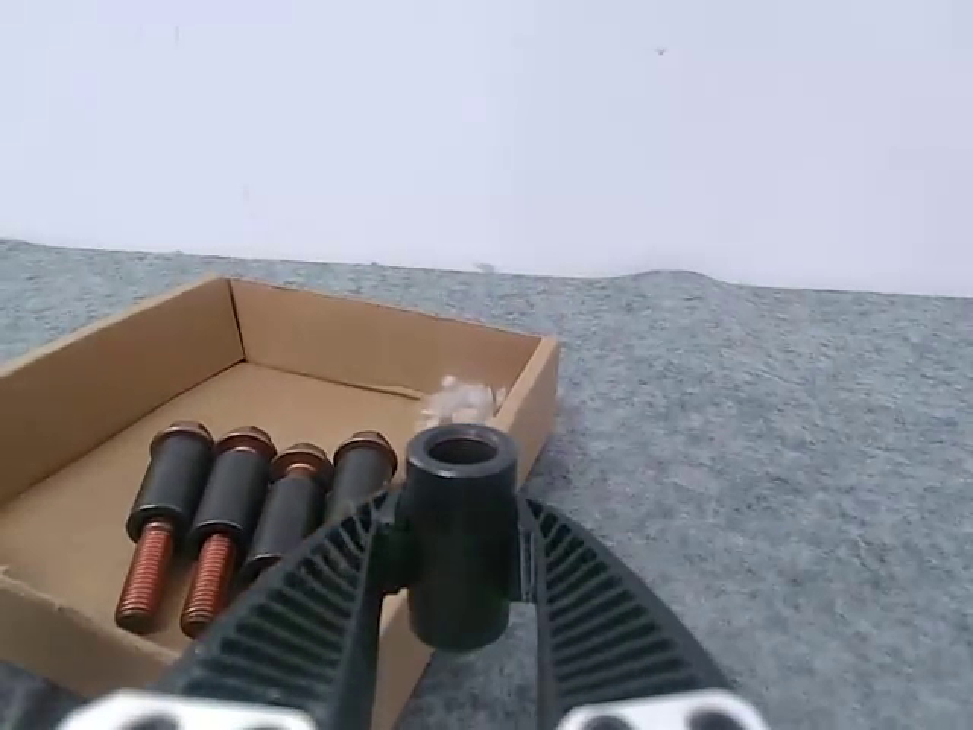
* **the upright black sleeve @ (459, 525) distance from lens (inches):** 4.1
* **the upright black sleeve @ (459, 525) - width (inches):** 0.7
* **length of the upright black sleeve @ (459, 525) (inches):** 1.5
